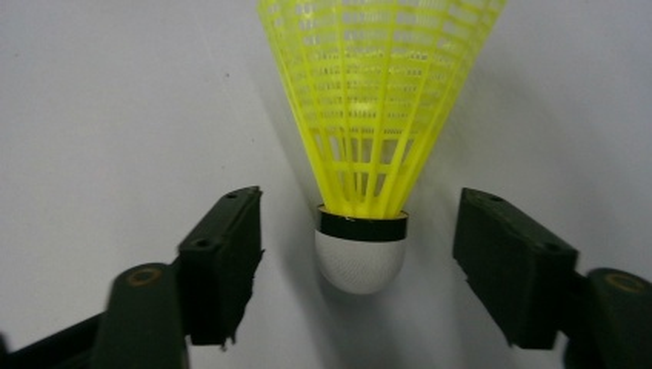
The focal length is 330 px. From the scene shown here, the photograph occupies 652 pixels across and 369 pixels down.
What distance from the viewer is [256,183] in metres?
0.118

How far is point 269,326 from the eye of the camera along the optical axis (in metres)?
0.107

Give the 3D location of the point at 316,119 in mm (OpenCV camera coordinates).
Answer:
(-2, -16, 82)

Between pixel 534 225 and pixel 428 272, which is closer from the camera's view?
pixel 534 225

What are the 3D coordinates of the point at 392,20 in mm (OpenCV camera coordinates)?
(15, -36, 72)

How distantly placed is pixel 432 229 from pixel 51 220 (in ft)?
0.469

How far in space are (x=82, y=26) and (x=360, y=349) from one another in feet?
0.574

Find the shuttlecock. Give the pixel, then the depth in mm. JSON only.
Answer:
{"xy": [369, 131], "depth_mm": 80}

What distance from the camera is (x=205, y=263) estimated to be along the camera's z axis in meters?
0.061

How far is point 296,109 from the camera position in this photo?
8.5 centimetres

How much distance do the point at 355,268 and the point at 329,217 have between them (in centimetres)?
1.4

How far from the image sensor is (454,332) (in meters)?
0.098

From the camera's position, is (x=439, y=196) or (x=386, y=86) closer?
(x=386, y=86)

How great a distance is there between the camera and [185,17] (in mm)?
139

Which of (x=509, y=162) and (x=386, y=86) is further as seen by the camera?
(x=509, y=162)

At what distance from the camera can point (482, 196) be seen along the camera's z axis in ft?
0.275

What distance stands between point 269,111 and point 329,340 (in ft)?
0.266

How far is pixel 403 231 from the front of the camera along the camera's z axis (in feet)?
0.281
